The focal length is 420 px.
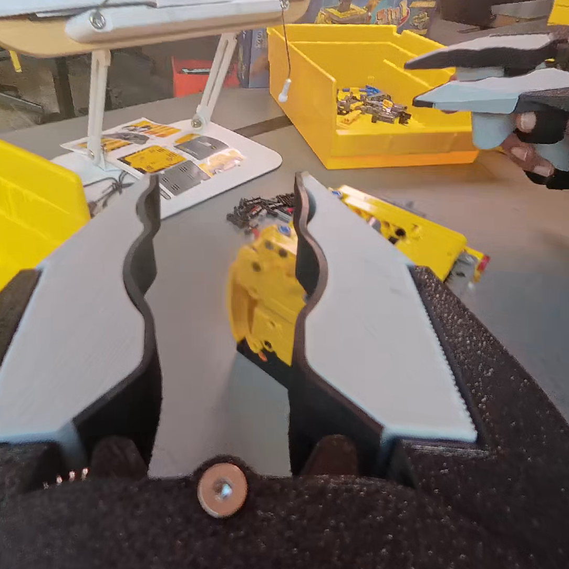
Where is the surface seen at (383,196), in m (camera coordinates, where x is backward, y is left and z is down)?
(-0.448, -0.099, -0.098)

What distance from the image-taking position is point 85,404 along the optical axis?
0.216ft

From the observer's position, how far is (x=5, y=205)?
0.266m

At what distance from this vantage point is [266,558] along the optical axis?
0.052 meters

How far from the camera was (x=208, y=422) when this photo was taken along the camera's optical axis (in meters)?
0.245

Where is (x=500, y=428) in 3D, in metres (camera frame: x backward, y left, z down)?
(-0.072, -0.031, 0.020)

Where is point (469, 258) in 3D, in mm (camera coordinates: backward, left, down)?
(-220, -88, -17)

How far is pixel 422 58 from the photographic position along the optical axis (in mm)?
335

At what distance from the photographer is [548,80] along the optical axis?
294 mm

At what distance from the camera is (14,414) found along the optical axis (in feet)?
0.208

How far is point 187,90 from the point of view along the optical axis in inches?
77.04

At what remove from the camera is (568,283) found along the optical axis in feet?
1.230
